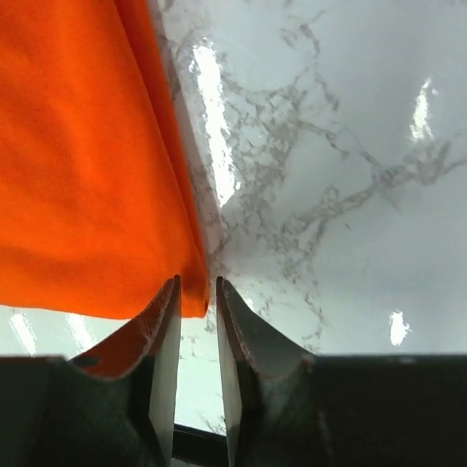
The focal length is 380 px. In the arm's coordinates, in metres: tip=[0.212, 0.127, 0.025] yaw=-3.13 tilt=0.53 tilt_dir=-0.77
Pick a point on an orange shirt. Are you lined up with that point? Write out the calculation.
Orange shirt: pixel (43, 189)
Going straight down, the gripper lands at: (211, 267)
Error right in the image ≈ -0.075 m
Error up in the image ≈ 0.028 m
Image right, in the arm's axes = (cos(yaw), sin(yaw)) = (cos(-3.13), sin(-3.13)) = (-1.000, -0.012)
Image up, in the arm's axes = (-sin(yaw), cos(yaw)) = (0.012, -1.000)
Move = error right × image right + error up × image up = -0.075 × (-1.000, -0.012) + 0.028 × (0.012, -1.000) = (0.075, -0.027) m
Goal = tip + move = (0.212, 0.127) + (0.075, -0.027) = (0.287, 0.100) m
Length of the move = √(0.075² + (-0.027)²) = 0.080 m
Lined up (within 0.02 m)? 0.080 ≥ 0.02, so no
